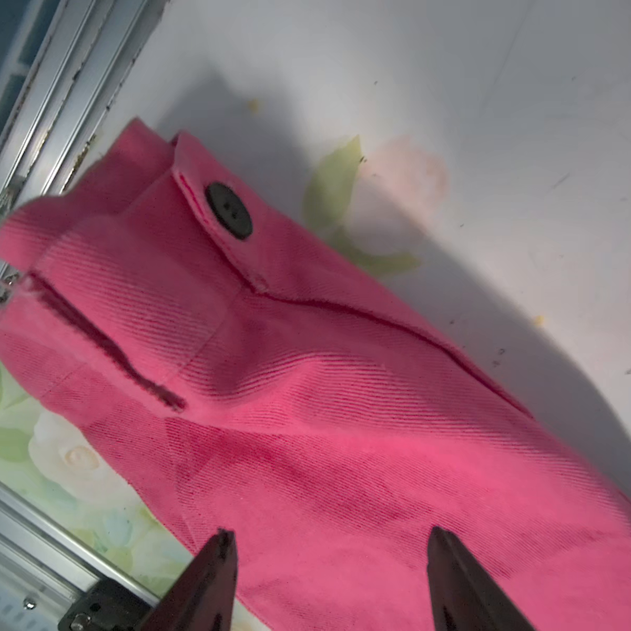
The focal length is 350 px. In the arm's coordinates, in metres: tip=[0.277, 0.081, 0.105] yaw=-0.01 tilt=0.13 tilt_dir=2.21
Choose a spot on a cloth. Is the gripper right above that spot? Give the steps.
Cloth: at (263, 456)
Spot straight below the gripper: (346, 367)
Error right in the picture ≈ -0.040 m
Error up in the picture ≈ -0.033 m
Picture right, in the arm's axes = (cos(yaw), sin(yaw)) = (cos(-0.01), sin(-0.01)) = (1.000, -0.010)
Picture up, in the arm's axes = (-sin(yaw), cos(yaw)) = (0.010, 1.000)
Move = error right × picture right + error up × picture up = -0.040 × (1.000, -0.010) + (-0.033) × (0.010, 1.000) = (-0.040, -0.033) m
Goal = tip + move = (0.277, 0.081) + (-0.040, -0.033) = (0.237, 0.048) m
Length of the move = √((-0.040)² + (-0.033)²) = 0.052 m
Lined up (within 0.02 m)? 0.052 ≥ 0.02, so no
